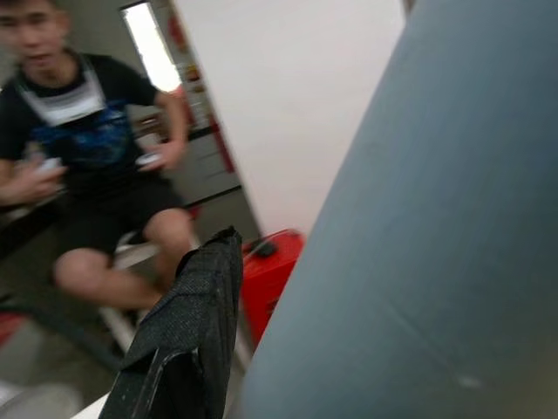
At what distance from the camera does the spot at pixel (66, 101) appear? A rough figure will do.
approximately 99cm
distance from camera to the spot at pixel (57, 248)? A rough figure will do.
approximately 102cm
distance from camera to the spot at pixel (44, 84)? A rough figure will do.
approximately 96cm
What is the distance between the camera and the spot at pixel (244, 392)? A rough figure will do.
approximately 7cm
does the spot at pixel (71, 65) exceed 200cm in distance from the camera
nope
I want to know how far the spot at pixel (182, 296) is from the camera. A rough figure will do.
approximately 7cm
